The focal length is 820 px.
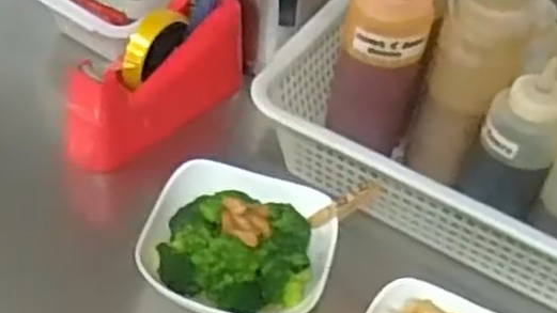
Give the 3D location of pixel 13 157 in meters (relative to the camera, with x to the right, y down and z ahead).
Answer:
(-0.332, 0.002, 0.998)

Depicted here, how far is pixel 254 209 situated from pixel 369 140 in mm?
128

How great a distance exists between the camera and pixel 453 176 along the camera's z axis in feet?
2.33

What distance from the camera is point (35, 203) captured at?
100.8 centimetres

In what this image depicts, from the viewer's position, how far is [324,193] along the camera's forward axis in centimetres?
71.5

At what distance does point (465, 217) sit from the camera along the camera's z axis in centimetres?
67.5

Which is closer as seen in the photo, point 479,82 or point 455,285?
point 479,82

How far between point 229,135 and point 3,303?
35.5 centimetres

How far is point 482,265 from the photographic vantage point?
713 millimetres

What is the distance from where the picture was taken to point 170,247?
657mm

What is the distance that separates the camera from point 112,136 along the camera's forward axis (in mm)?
730

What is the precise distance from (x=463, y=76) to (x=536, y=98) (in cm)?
5.7

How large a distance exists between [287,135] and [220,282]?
0.506 feet

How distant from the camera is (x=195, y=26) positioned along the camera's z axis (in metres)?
0.78

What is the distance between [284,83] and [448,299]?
234mm

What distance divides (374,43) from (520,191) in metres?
0.17

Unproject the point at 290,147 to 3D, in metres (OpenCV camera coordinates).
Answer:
(0.009, -0.008, 0.736)

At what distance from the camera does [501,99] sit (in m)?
0.64

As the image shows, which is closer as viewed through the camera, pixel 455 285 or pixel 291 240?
pixel 291 240

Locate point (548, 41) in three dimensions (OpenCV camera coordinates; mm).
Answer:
(220, -95, 712)
